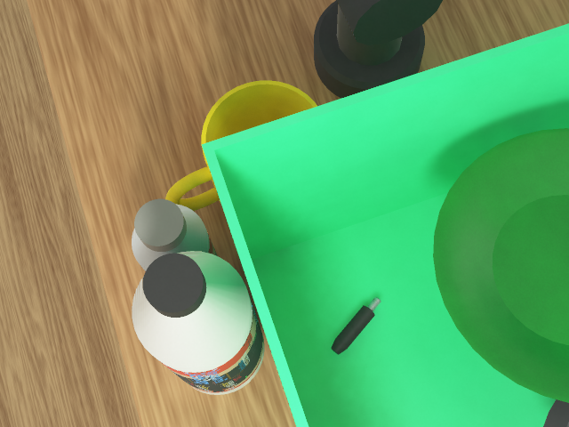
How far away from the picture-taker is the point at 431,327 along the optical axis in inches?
24.01

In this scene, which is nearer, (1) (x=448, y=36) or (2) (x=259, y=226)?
(2) (x=259, y=226)

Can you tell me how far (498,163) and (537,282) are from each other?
0.235ft

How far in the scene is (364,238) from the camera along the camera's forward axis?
0.632 m

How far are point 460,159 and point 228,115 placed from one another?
168 mm

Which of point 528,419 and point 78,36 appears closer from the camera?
point 528,419

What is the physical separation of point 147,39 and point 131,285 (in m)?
0.205

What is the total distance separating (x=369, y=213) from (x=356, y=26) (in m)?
0.141

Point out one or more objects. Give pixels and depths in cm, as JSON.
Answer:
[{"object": "plug", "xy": [355, 326], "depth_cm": 60.1}]

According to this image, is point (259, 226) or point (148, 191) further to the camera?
point (148, 191)

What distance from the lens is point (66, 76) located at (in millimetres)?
686

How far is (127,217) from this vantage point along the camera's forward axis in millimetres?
647

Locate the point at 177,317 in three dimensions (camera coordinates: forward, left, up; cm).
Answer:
(42.5, 5.4, -5.2)

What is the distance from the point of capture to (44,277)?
130.9 cm

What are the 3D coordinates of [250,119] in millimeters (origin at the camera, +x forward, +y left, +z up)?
(642, 26, 71)

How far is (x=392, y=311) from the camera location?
0.614 metres

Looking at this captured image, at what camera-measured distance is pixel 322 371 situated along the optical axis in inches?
23.74

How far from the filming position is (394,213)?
2.091 feet
